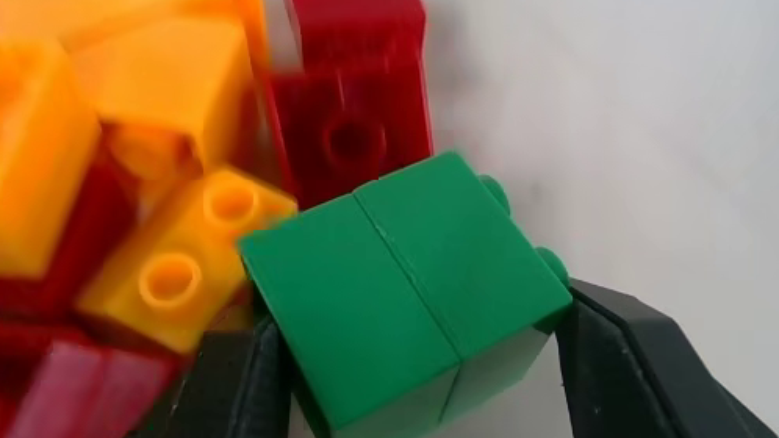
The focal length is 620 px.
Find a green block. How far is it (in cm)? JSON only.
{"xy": [374, 355], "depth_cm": 8.5}
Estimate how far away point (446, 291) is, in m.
0.091
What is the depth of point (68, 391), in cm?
9.0
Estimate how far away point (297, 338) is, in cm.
8.6
